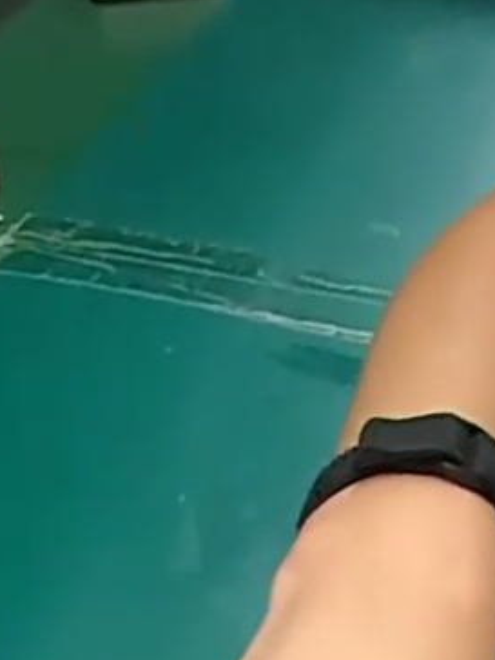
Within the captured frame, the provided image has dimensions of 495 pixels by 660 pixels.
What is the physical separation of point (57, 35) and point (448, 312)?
623 millimetres

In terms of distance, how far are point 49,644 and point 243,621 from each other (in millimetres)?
74

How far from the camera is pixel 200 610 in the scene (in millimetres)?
414

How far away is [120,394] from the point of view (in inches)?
19.16

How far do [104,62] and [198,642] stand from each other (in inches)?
25.04

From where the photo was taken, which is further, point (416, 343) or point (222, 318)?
point (222, 318)

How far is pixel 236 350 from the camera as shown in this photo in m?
0.507

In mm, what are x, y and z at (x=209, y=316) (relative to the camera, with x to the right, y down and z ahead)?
(-19, -7, 526)

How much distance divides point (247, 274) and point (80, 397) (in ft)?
0.393

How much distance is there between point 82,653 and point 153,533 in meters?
0.054

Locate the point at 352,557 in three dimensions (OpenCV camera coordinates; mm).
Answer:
(27, 58, 271)

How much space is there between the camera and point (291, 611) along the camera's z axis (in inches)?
10.36

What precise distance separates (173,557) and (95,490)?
45mm

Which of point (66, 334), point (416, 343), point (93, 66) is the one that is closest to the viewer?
point (416, 343)

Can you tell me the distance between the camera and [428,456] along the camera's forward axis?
0.286 metres

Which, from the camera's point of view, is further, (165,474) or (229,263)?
(229,263)

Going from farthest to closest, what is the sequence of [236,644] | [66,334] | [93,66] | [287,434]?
1. [93,66]
2. [66,334]
3. [287,434]
4. [236,644]

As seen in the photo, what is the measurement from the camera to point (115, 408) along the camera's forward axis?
0.478 metres

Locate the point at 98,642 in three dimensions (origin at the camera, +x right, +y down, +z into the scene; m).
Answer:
(-0.056, 0.118, 0.406)

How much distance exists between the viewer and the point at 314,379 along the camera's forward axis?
1.612 ft

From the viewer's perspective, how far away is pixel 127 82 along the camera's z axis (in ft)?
3.138

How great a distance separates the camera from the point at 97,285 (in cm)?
54.6

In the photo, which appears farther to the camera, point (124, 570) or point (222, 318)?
point (222, 318)
